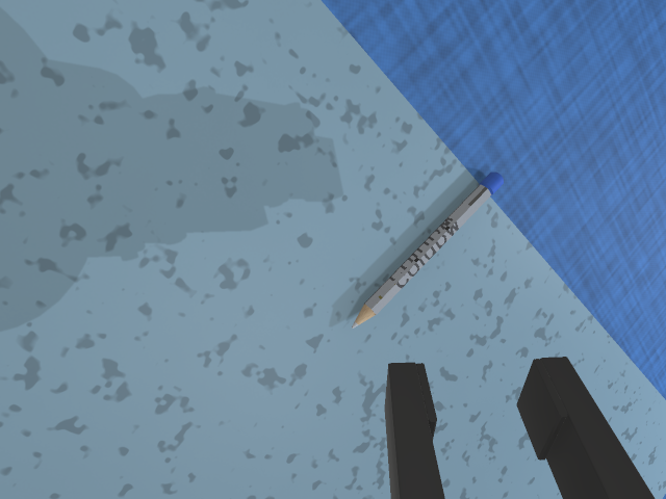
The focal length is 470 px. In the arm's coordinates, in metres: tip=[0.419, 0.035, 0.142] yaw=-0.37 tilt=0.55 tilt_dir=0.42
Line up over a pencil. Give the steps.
Pencil: pixel (429, 247)
Spot straight below the gripper: (334, 286)
Offset right in the picture ≈ 0.039 m
Offset up in the picture ≈ 0.011 m
Picture right, in the arm's axes = (cos(yaw), sin(yaw)) = (cos(-0.37), sin(-0.37)) = (0.932, -0.362)
Picture up, in the arm's axes = (-sin(yaw), cos(yaw)) = (0.362, 0.932)
Move = offset right × picture right + offset up × picture up = 0.039 × (0.932, -0.362) + 0.011 × (0.362, 0.932) = (0.040, -0.004) m
New position = tip + move = (0.419, 0.035) + (0.040, -0.004) = (0.459, 0.031) m
Length of the move = √(0.040² + (-0.004)²) = 0.040 m
Lined up before moving (within 0.02 m)? 0.040 ≥ 0.02, so no
